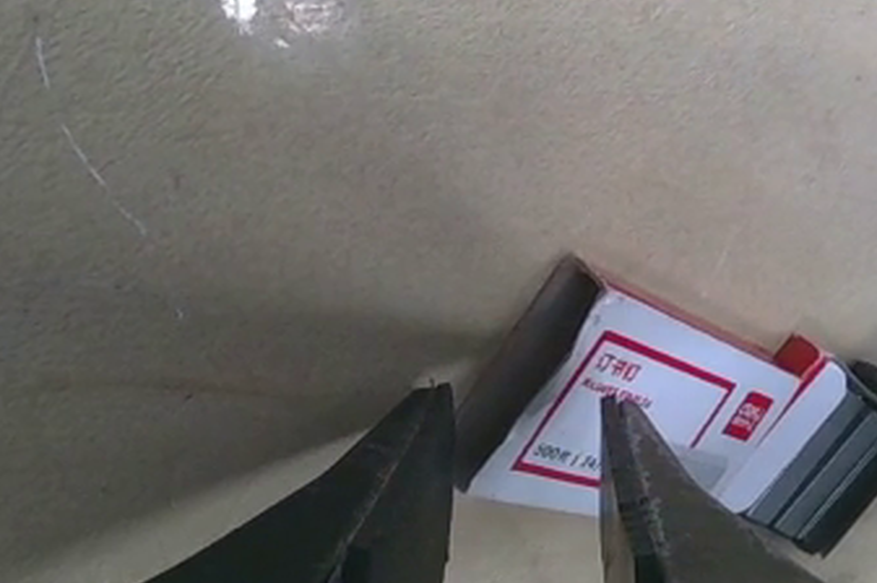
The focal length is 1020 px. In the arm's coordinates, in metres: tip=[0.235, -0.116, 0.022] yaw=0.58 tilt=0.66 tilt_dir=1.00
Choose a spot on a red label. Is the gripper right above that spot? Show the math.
Red label: at (758, 404)
Spot straight below the gripper: (477, 362)
Gap right in the image ≈ 0.056 m
Gap up in the image ≈ -0.032 m
Image right, in the arm's axes = (cos(yaw), sin(yaw)) = (cos(0.58), sin(0.58)) = (0.836, 0.548)
Image up, in the arm's axes = (-sin(yaw), cos(yaw)) = (-0.548, 0.836)
Move = gap right × image right + gap up × image up = 0.056 × (0.836, 0.548) + (-0.032) × (-0.548, 0.836) = (0.064, 0.004) m
Target = tip + move = (0.235, -0.116) + (0.064, 0.004) = (0.299, -0.112) m
Length of the move = √(0.064² + 0.004²) = 0.064 m
Lined up (within 0.02 m)? 0.064 ≥ 0.02, so no
